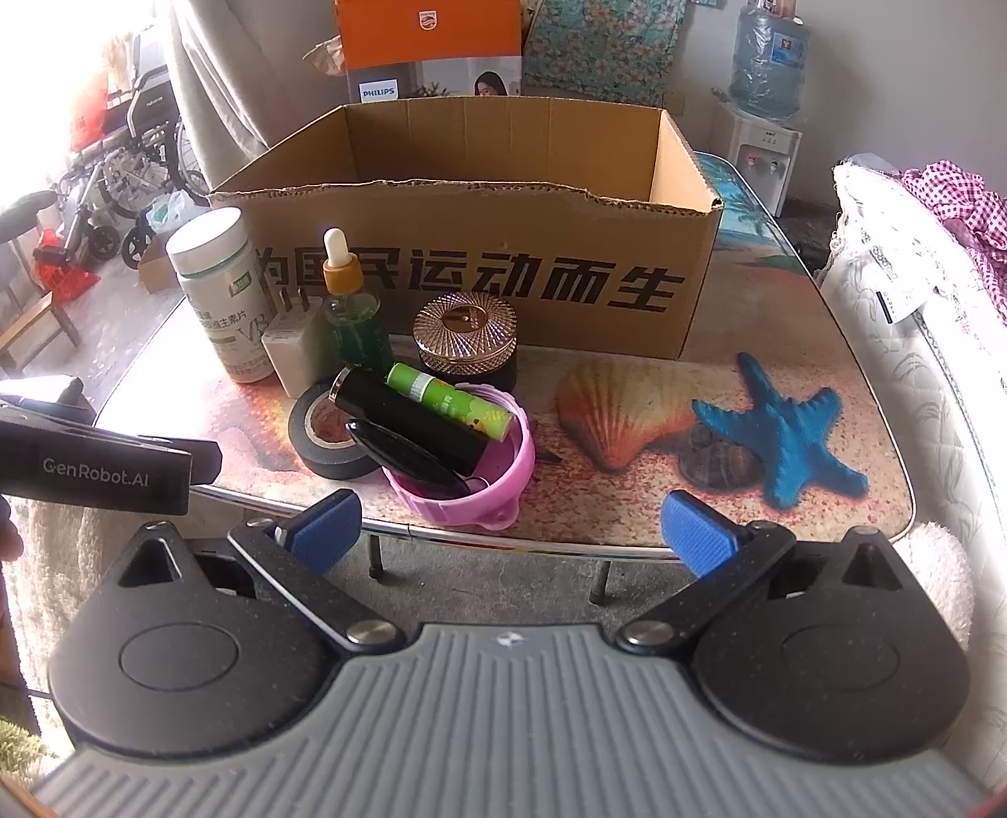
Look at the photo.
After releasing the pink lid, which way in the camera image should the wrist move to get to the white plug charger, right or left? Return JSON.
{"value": "left"}

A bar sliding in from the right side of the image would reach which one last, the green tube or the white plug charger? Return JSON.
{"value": "the white plug charger"}

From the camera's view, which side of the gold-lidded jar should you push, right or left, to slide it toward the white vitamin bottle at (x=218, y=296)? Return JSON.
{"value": "right"}

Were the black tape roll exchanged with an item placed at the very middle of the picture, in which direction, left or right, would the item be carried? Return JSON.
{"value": "left"}

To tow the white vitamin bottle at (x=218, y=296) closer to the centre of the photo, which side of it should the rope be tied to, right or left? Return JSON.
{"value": "right"}

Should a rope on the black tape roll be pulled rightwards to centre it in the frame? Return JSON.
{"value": "yes"}

